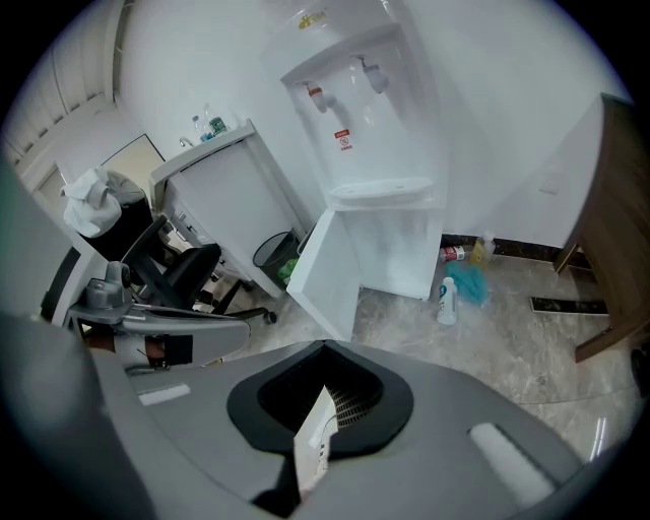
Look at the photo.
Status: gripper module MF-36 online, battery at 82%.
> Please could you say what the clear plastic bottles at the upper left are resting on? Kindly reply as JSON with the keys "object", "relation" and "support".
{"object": "clear plastic bottles", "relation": "on", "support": "white counter"}
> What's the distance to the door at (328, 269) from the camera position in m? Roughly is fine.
0.35 metres.
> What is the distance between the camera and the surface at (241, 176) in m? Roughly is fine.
0.58 metres.
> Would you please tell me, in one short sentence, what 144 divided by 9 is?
144 divided by 9 is 16.
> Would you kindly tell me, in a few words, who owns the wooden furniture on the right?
Sorry, the photo can't show that.
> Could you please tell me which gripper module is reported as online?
The gripper module reported as online is MF-36.
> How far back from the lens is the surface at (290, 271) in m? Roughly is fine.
0.71 metres.
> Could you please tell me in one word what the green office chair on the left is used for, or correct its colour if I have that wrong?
Black
